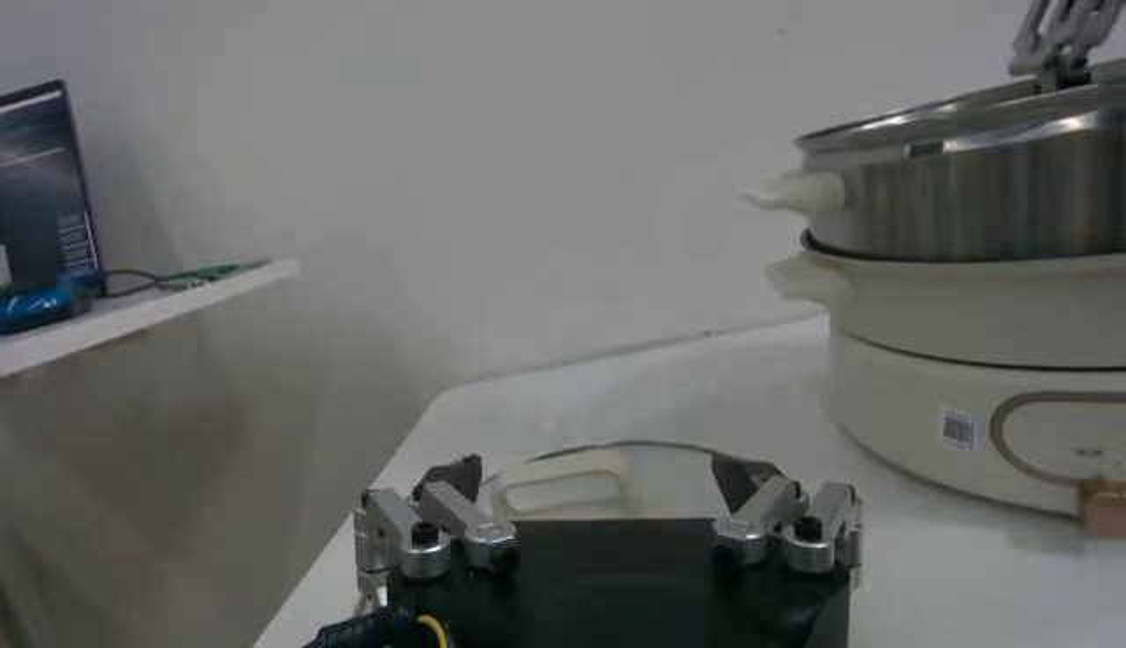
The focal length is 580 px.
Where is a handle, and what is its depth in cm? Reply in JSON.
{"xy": [806, 192], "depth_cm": 35.2}
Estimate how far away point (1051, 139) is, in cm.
24.8
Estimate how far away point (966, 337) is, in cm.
30.2
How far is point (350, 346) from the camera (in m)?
0.77
